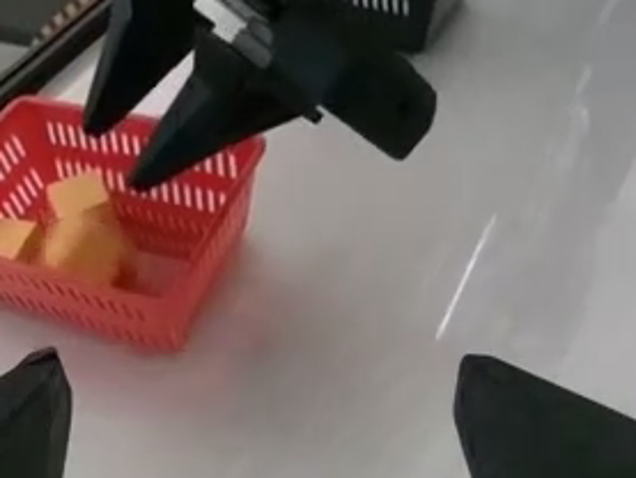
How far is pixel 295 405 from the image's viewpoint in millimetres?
326

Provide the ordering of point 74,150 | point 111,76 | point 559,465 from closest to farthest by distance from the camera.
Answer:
point 559,465 → point 111,76 → point 74,150

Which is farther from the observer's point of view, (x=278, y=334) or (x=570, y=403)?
(x=278, y=334)

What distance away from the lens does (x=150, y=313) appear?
12.23 inches

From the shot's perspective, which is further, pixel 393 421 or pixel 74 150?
pixel 74 150

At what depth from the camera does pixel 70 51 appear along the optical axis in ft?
1.715

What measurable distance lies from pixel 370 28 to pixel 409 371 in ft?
0.822

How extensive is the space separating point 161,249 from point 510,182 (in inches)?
7.48

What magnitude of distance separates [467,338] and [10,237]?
0.735ft

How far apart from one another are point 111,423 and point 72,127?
0.166 m

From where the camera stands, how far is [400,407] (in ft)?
1.067

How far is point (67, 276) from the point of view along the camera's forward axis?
1.030ft

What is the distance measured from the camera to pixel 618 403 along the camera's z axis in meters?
0.326

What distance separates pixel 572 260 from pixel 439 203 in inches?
2.81

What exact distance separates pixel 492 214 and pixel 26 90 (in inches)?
12.45

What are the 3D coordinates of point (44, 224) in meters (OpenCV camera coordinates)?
(-0.153, -0.008, 0.398)

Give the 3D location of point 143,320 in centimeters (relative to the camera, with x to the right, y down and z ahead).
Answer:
(-7.7, 3.6, 31.9)

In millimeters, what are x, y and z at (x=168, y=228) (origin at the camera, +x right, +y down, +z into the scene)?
(-81, -5, 394)

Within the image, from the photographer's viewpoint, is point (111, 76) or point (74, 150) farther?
point (74, 150)

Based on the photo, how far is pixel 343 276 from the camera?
0.376 metres

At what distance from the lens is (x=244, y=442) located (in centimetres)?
31.4

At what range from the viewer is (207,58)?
269 millimetres

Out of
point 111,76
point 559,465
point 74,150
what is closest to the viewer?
point 559,465
